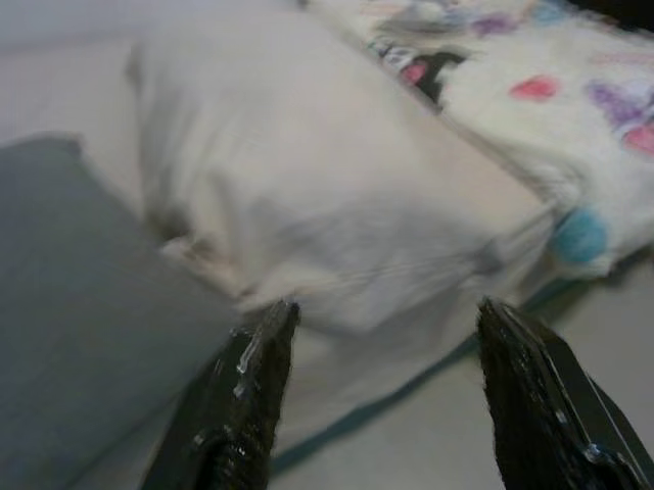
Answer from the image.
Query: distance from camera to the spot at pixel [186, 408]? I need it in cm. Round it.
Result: Estimated at 7 centimeters.
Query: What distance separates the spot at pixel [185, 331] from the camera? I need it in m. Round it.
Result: Roughly 0.34 meters from the viewpoint.
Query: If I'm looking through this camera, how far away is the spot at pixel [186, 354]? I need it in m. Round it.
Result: It's about 0.33 meters away.
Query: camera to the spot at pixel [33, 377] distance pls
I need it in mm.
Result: 301 millimeters or so.
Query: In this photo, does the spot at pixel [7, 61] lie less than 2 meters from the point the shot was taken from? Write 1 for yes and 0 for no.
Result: 1
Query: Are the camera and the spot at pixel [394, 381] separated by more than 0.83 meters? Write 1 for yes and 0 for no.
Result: 0
